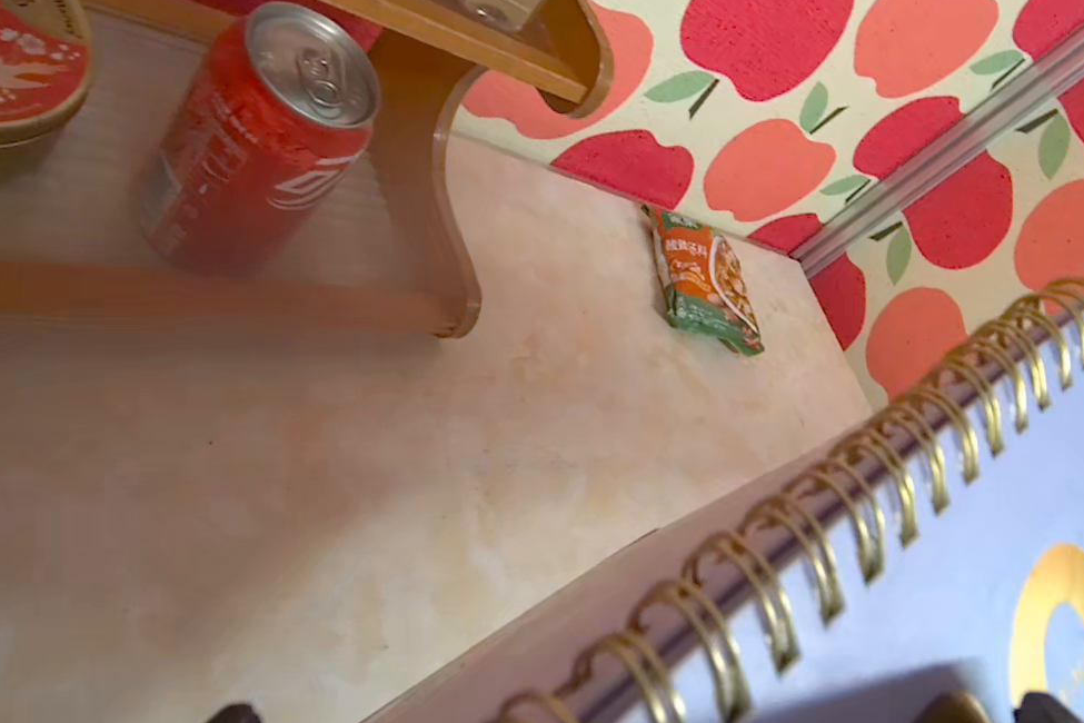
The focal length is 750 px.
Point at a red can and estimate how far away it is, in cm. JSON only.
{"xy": [271, 132], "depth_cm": 27.4}
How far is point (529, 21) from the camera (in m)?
0.366
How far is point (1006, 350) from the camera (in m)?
0.103
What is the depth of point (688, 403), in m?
0.589
